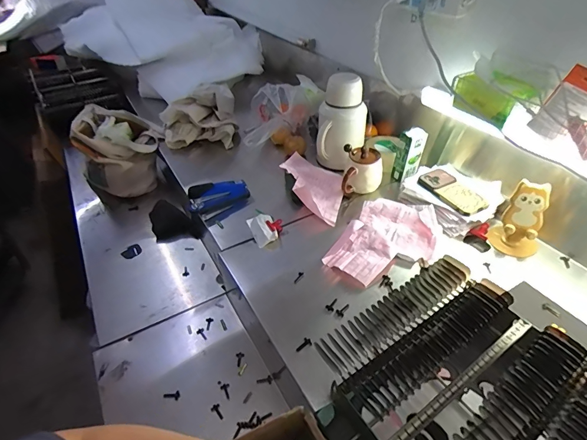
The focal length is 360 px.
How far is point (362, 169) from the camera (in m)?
0.863
